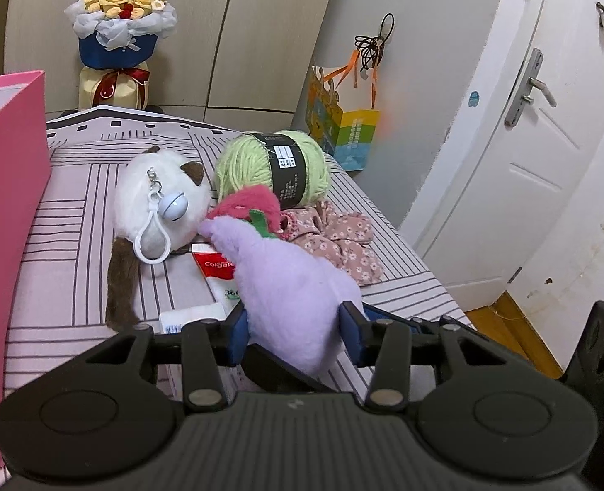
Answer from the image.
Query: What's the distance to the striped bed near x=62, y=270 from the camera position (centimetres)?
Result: 17.6 centimetres
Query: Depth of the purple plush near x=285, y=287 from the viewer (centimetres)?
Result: 13.9 centimetres
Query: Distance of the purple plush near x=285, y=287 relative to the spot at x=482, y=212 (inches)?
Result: 32.9 inches
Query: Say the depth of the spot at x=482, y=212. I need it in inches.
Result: 30.6 inches
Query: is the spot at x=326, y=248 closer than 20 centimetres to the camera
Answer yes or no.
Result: no
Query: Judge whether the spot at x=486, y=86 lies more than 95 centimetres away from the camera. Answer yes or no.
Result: no
